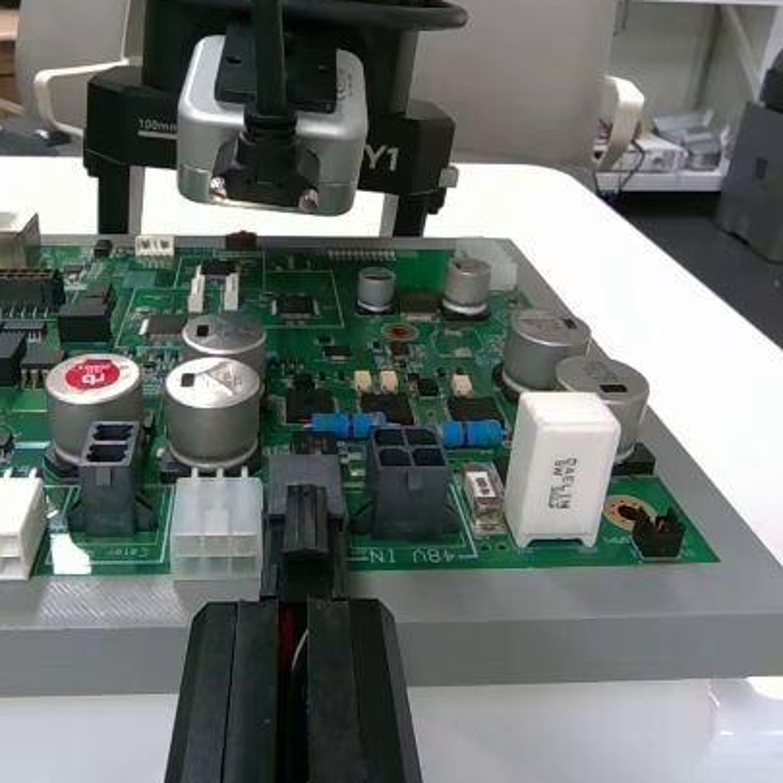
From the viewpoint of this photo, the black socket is twelve centimetres away.
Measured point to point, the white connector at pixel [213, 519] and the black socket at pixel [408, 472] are three centimetres apart.
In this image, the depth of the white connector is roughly eleven centimetres.
